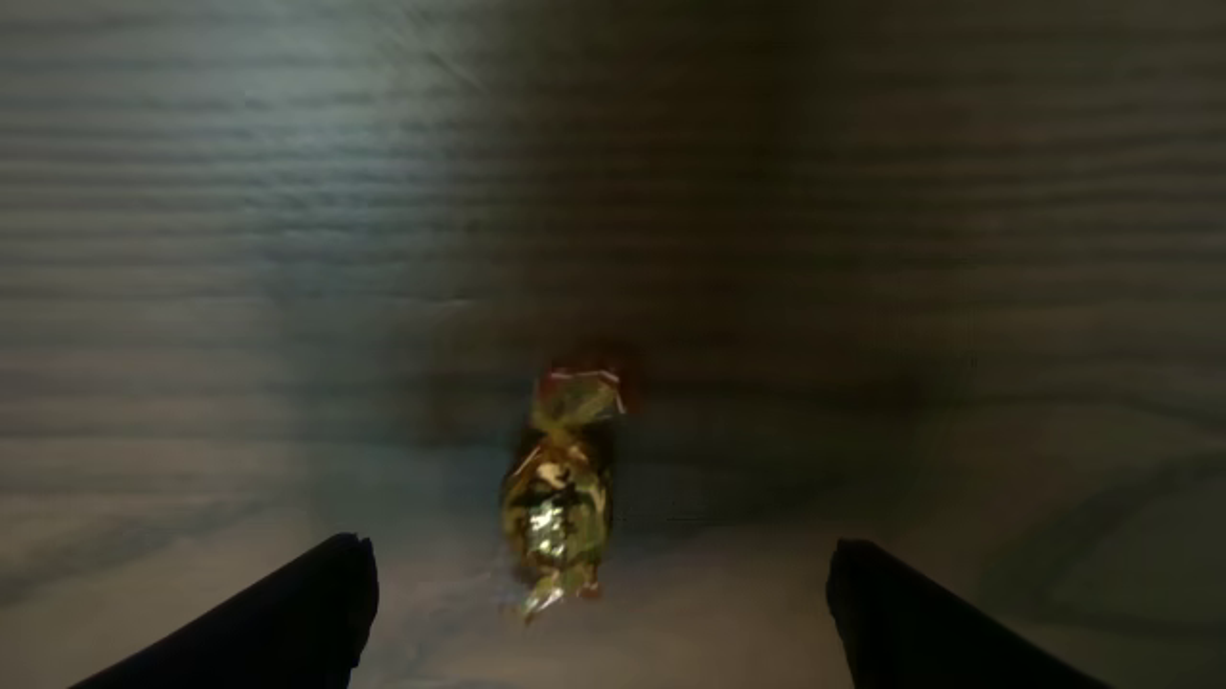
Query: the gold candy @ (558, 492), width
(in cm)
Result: 2.0 cm.
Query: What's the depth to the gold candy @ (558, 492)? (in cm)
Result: 11.2 cm.
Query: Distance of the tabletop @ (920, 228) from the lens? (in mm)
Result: 110 mm.
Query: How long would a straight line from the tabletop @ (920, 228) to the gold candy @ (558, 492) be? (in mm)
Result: 79 mm.
